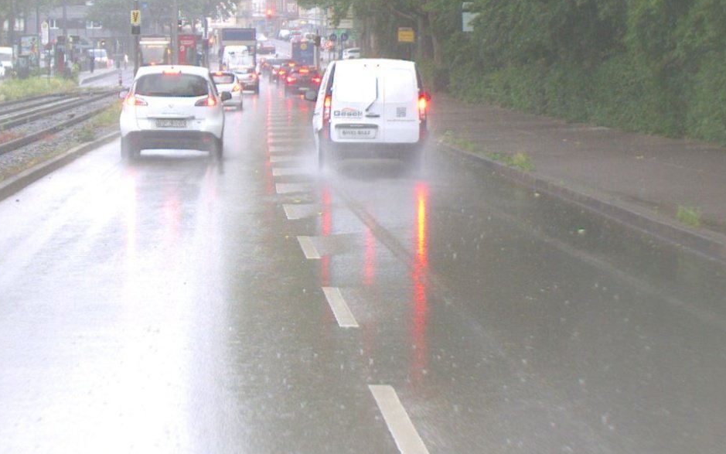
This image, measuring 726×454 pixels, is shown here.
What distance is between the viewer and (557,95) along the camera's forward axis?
78645mm

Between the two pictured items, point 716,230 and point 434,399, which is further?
point 716,230

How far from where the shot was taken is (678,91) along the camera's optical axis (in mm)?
53520

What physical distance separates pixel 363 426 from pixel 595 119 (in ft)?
167

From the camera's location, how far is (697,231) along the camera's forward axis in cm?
2446

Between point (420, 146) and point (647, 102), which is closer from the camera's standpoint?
point (420, 146)

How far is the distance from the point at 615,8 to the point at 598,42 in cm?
95

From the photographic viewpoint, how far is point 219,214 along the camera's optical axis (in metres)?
45.3

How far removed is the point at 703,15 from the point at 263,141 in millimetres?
9129

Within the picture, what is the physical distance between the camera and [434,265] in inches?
1627

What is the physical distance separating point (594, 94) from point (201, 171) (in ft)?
84.0

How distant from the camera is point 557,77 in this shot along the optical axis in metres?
78.1

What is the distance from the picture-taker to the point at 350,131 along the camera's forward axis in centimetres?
4104

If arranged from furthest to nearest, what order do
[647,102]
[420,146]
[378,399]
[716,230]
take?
[647,102] > [420,146] > [716,230] > [378,399]

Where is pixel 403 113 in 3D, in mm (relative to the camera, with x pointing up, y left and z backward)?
(1756, -635, -41181)

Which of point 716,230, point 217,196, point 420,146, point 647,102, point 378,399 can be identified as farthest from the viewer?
point 647,102

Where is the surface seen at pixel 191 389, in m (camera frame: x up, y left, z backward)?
(-0.75, 0.80, -12.37)

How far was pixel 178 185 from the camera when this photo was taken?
1779 inches

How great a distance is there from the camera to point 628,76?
63491 mm

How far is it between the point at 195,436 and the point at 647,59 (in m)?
50.1

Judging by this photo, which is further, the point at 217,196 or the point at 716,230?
the point at 217,196

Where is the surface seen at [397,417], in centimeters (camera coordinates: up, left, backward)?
(-83, -15, -1165)

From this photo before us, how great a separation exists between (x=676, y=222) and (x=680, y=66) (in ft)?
91.2
